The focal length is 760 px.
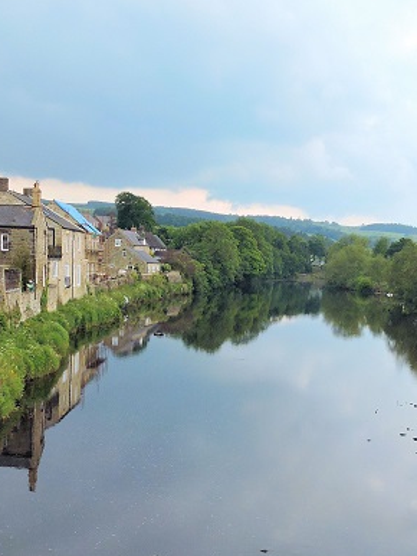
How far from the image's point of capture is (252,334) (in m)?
62.2

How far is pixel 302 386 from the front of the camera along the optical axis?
39.2 metres

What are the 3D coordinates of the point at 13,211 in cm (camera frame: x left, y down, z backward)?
(1186, -386, -4753)

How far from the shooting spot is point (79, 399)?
3172 centimetres

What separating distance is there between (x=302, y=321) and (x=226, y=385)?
4003cm

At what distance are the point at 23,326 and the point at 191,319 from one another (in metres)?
34.7

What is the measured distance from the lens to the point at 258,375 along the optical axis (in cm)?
4191

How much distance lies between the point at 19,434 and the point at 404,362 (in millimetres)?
32747

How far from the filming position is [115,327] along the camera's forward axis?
5883cm

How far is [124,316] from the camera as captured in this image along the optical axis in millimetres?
65450

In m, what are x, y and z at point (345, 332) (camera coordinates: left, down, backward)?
(-12.27, 4.99, -68.45)

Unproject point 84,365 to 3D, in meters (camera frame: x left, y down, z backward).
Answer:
(6.62, 4.68, -40.18)

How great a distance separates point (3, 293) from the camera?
37.8m

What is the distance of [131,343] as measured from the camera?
5169 cm

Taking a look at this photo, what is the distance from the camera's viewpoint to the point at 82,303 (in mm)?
55760
